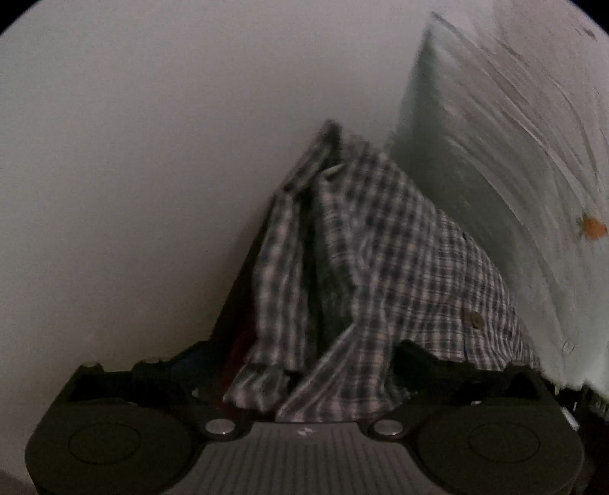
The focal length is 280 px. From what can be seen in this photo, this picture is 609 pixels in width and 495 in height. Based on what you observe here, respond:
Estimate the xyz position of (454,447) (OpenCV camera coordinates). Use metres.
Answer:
(0.031, 0.040, 0.046)

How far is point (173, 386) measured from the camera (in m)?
0.075

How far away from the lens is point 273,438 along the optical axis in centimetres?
5.4

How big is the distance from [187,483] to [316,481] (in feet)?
0.080

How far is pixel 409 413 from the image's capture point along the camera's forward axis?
6.2 cm

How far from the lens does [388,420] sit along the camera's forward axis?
0.194ft

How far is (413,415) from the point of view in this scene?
0.060 meters

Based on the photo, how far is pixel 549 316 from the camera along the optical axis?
0.721 feet

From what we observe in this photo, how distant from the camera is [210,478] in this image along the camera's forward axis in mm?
40

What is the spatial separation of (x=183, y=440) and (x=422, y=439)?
5.2 centimetres

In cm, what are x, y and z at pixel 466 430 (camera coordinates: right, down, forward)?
(3.7, 3.9, 5.0)

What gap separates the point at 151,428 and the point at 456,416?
0.073m

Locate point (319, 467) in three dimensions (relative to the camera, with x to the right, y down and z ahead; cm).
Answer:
(0.2, 4.0, 4.5)

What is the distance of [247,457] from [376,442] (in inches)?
1.09

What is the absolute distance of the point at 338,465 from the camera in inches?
1.81

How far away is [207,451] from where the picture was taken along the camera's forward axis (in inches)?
1.86
